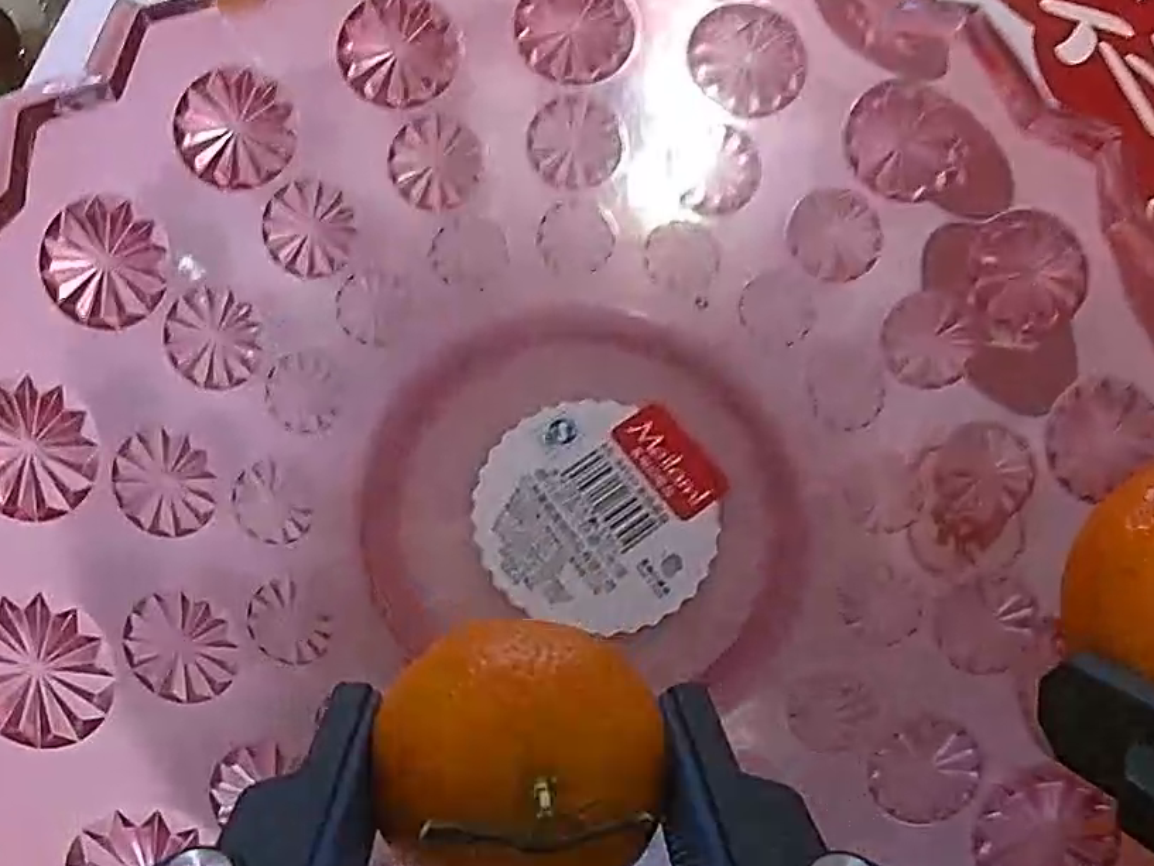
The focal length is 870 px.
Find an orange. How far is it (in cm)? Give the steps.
Position in the image: (523, 742)
Edge pixels: (373, 765), (665, 765)
Span in the image = 665 - 373 = 292 px
Real span ≈ 3.6 cm
Depth = focal length * real span / span in the image = 870 * 3.6 / 292 = 10.7 cm
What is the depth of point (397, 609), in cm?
18.2
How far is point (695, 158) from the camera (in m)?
0.198
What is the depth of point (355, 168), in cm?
19.1
